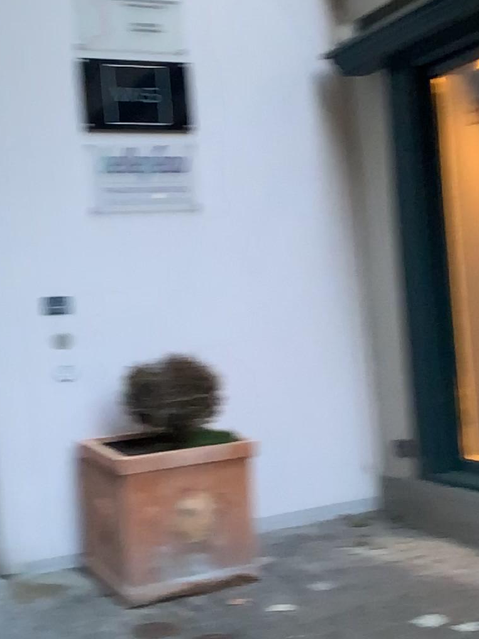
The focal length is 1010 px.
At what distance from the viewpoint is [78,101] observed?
436 centimetres

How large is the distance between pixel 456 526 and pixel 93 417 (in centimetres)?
161

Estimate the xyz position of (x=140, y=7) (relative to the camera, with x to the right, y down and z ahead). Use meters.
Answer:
(-0.43, -1.37, 4.44)

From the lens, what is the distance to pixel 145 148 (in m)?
4.52

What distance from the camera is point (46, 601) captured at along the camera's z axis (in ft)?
12.6

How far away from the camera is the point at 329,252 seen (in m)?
4.73

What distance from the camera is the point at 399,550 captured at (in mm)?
4168

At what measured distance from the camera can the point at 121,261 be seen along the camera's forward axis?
4.42 m

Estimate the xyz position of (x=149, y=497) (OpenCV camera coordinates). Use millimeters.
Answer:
(-342, 682, 3857)

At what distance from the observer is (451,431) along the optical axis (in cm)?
456

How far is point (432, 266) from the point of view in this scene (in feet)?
14.9

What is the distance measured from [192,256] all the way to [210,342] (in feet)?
1.29

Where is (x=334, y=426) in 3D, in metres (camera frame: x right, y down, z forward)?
(0.44, 0.51, 4.72)

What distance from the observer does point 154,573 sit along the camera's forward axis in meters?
3.86
